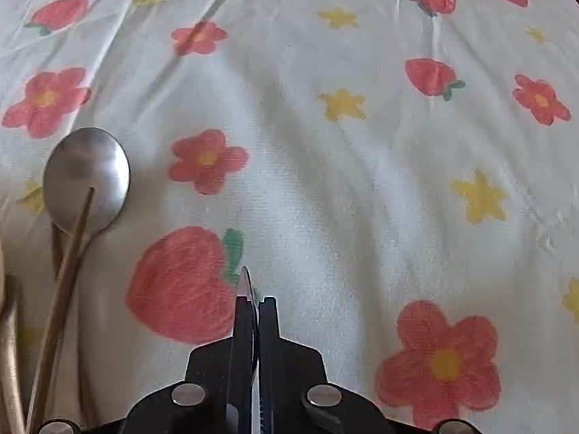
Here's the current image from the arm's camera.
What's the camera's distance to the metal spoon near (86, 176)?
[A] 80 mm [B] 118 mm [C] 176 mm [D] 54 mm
C
